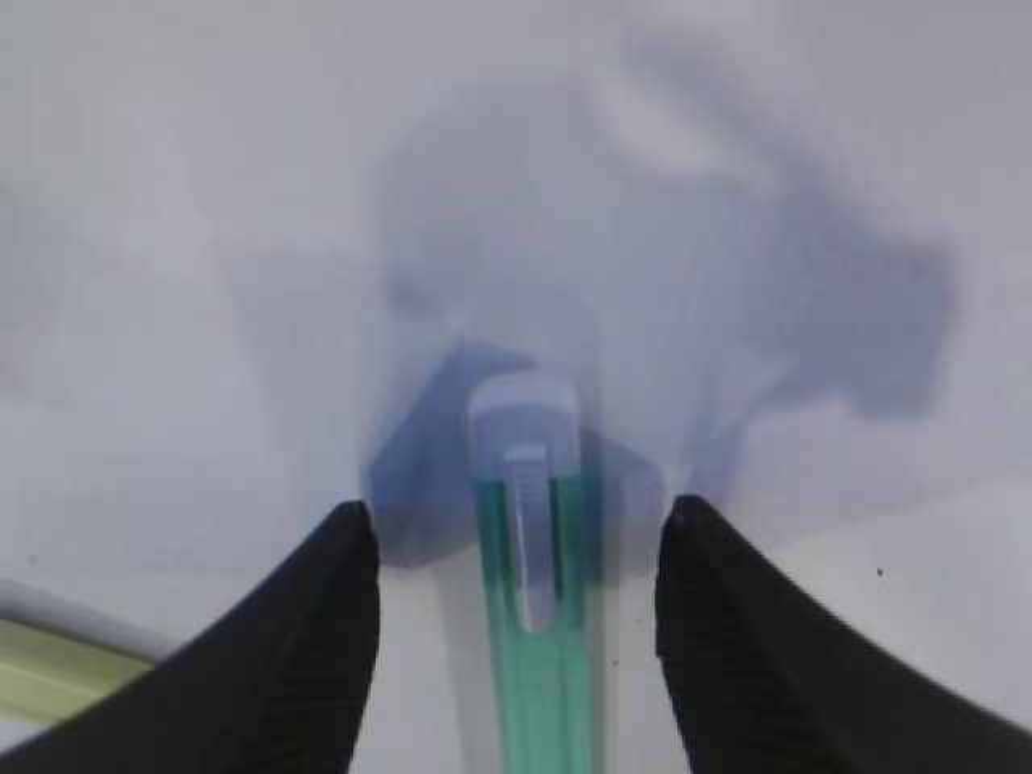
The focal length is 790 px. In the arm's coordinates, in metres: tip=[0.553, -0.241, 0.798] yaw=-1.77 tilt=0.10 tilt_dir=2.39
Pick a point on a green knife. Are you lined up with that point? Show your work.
Green knife: pixel (532, 645)
Going straight down, the gripper lands at: (511, 522)
Offset right in the picture ≈ 0.003 m
Offset up in the picture ≈ -0.015 m
Picture right, in the arm's axes = (cos(yaw), sin(yaw)) = (cos(-1.77), sin(-1.77)) = (-0.198, -0.980)
Picture up, in the arm's axes = (-sin(yaw), cos(yaw)) = (0.980, -0.198)
Move = offset right × picture right + offset up × picture up = 0.003 × (-0.198, -0.980) + (-0.015) × (0.980, -0.198) = (-0.015, 0.000) m
New position = tip + move = (0.553, -0.241) + (-0.015, 0.000) = (0.538, -0.241) m
Distance to move = √((-0.015)² + 0.000²) = 0.015 m
Lined up (within 0.02 m)? 0.015 < 0.02, so yes
